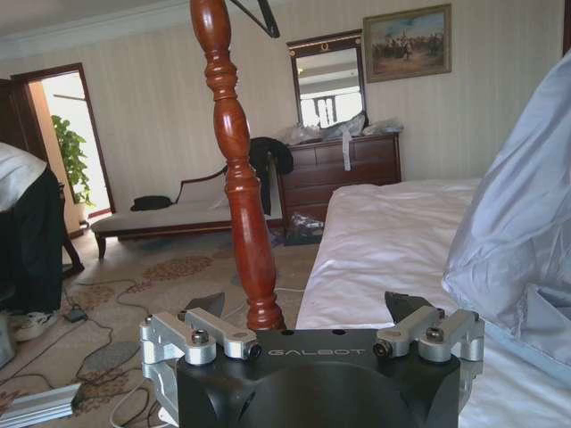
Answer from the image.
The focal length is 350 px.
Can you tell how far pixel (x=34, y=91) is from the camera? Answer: 14.2 feet.
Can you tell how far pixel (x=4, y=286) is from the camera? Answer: 7.1 feet.
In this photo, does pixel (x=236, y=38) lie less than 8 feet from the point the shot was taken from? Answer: No.
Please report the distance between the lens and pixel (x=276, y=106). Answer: 12.3 feet.
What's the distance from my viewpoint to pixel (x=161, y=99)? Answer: 12.9 feet.
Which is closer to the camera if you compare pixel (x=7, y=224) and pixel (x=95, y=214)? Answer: Pixel (x=7, y=224).
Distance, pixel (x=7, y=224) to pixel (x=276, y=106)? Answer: 8.6 feet.
